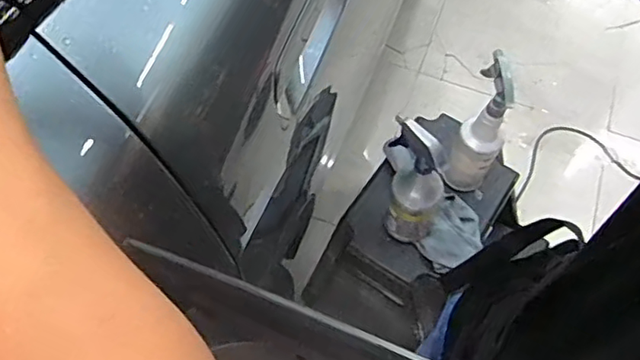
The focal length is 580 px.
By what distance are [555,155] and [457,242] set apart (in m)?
0.91

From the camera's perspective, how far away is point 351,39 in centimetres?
191.2

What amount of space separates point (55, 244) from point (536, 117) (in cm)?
184.1

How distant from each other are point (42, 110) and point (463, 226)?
0.90 meters

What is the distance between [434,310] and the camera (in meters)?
1.14

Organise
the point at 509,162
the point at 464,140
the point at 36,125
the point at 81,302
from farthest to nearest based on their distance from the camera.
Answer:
the point at 509,162
the point at 464,140
the point at 36,125
the point at 81,302

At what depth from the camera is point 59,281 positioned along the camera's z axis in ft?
0.62

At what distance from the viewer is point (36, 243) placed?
7.50 inches

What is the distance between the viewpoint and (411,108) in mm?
2001

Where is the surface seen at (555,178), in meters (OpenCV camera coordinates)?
(0.743, -0.004, 1.837)

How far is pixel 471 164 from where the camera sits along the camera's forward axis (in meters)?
1.09

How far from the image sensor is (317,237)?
1.62 meters

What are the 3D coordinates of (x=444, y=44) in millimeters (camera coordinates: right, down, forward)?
(406, -441, 1896)

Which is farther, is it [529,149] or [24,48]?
[529,149]

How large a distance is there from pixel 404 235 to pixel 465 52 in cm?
96.4

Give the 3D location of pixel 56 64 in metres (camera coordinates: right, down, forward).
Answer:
(-0.170, -0.075, 0.375)

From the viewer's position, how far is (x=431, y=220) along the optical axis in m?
1.13

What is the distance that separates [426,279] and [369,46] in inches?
41.33

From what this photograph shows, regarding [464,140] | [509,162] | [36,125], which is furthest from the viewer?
[509,162]

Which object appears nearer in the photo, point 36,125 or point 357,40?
point 36,125

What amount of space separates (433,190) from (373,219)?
0.18 metres

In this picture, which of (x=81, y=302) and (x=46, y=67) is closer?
(x=81, y=302)

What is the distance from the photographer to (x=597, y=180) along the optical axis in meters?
1.79
